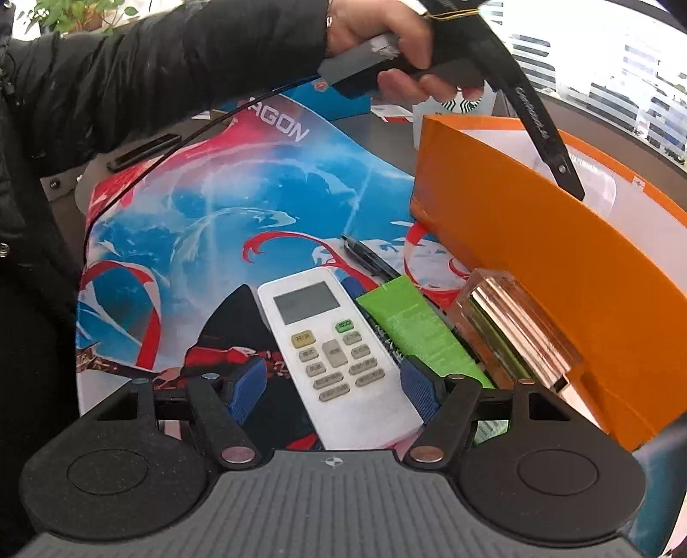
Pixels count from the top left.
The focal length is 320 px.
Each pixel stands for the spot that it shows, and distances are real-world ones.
As the crow flies, the spot at pixel column 483, row 252 to the spot at pixel column 524, row 304 is 6.7 centimeters.
Measured from the camera, the spot at pixel column 462, row 218 sits behind the spot at pixel column 153, row 429 by 17.4 centimeters.
Taking the spot at pixel column 483, row 252 as the reference, the spot at pixel column 72, row 205 is farther away by 19.8 centimeters.
The spot at pixel column 462, row 218 and the spot at pixel column 72, row 205 sit about 59.9 centimeters from each other.
From the camera's viewpoint, the closer of the spot at pixel column 524, row 304 and the spot at pixel column 267, row 186 is the spot at pixel column 524, row 304.
Measured from the camera, the spot at pixel column 366, row 56 is 19.4 centimeters away.
